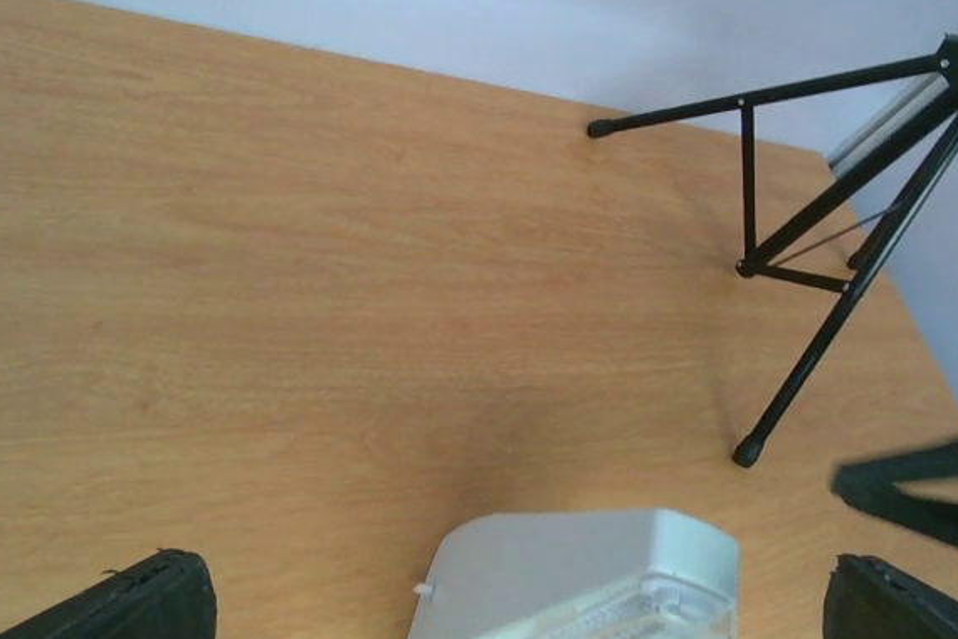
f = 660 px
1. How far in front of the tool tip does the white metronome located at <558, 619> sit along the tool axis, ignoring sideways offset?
12.0 cm.
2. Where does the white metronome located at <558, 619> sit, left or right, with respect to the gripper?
Right.
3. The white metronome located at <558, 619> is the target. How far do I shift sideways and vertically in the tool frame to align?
1.5 cm to the right, then 13.8 cm down.
